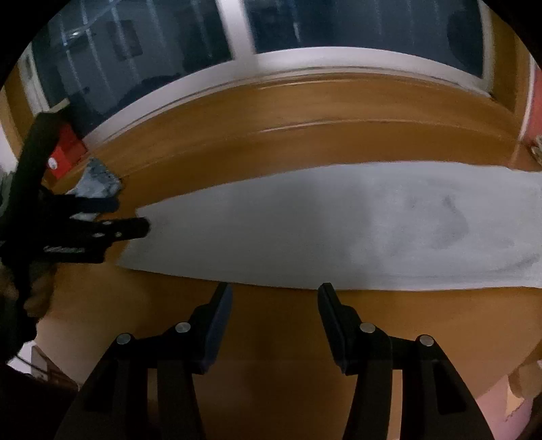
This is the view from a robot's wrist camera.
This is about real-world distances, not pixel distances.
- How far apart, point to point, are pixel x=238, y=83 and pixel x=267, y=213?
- Somewhere around 27 cm.
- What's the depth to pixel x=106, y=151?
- Its depth is about 33 cm.
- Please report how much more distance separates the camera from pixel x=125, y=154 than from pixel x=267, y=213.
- About 14 cm further away.
